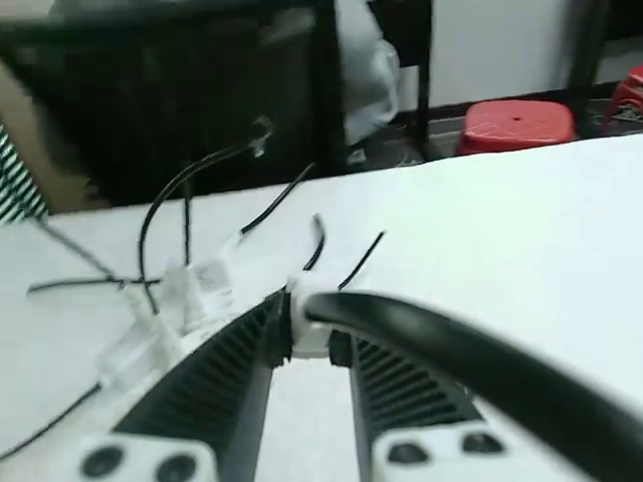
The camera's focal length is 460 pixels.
more remote of the spot at pixel x=199, y=29 and the spot at pixel x=357, y=220 ... spot at pixel x=199, y=29
the spot at pixel x=520, y=328 z-depth (cm) ... 29
more distant of the spot at pixel x=460, y=42 / the spot at pixel x=244, y=304 ... spot at pixel x=460, y=42
true distance the spot at pixel x=114, y=165 to the spot at pixel x=460, y=42 (cm) ... 129
the spot at pixel x=114, y=165 depth from viewpoint (cm) ... 61
